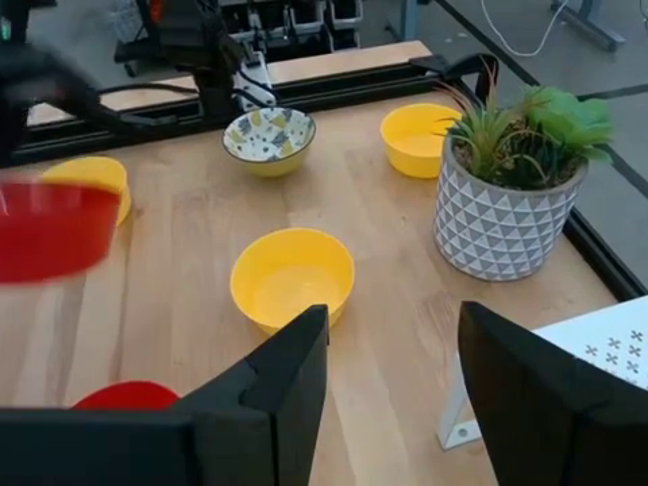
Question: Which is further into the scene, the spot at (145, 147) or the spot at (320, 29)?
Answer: the spot at (320, 29)

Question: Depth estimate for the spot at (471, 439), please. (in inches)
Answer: 13.7 inches

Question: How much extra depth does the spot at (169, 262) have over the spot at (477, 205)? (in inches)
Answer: 4.6 inches

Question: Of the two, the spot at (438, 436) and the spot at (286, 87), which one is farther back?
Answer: the spot at (286, 87)

